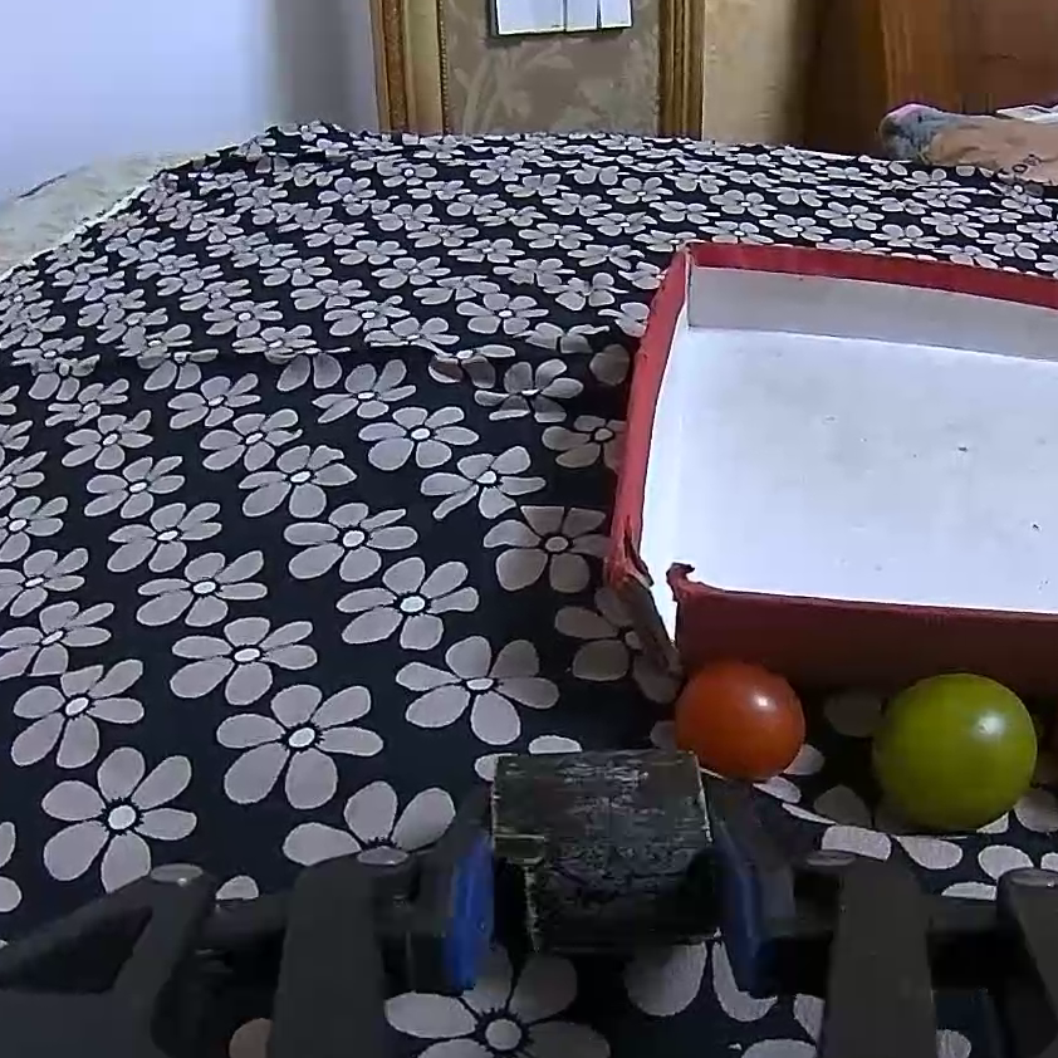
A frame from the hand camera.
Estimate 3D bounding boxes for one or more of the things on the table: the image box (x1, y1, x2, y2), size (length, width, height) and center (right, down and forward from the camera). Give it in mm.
1. green tomato: [873, 674, 1038, 831], [34, 21, 23], [85, 47, 170] mm

